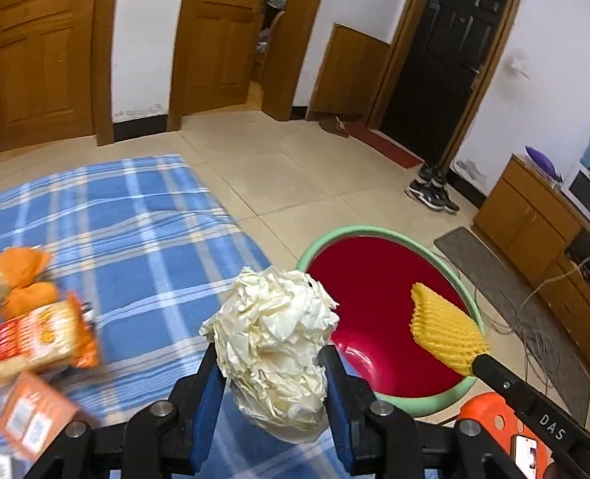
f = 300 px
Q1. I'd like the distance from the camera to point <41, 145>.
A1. 134 cm

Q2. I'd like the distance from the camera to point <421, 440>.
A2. 6 cm

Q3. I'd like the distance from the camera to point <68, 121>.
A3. 137 cm

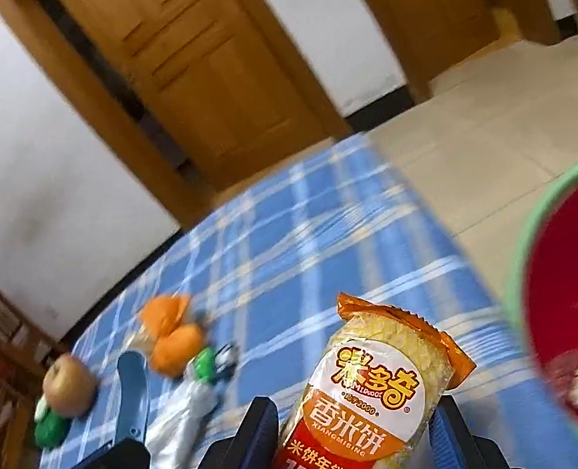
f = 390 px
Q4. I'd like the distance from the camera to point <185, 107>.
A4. 205 cm

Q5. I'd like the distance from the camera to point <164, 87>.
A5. 199 cm

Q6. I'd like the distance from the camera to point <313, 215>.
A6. 34 cm

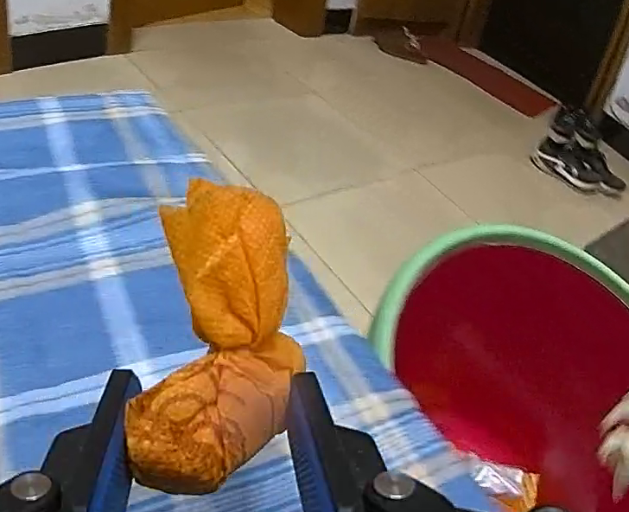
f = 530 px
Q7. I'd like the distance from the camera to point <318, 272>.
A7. 111 cm

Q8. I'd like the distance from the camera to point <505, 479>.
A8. 44 cm

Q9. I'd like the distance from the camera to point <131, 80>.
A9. 159 cm

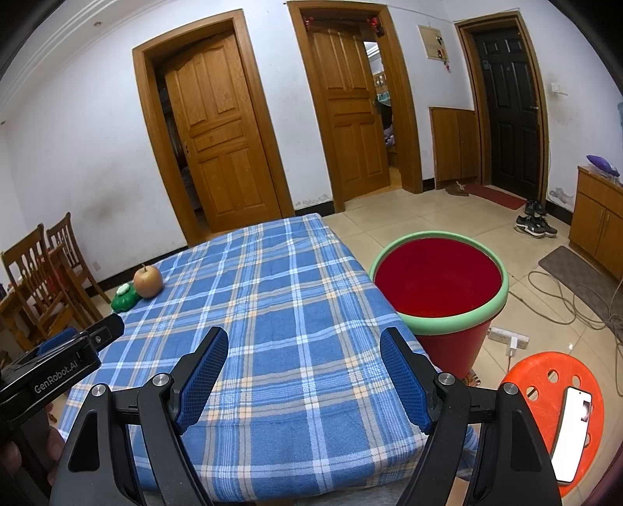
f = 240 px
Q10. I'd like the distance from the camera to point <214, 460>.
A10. 16 cm

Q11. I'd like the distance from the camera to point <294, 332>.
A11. 29 cm

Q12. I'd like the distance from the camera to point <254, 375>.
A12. 24 cm

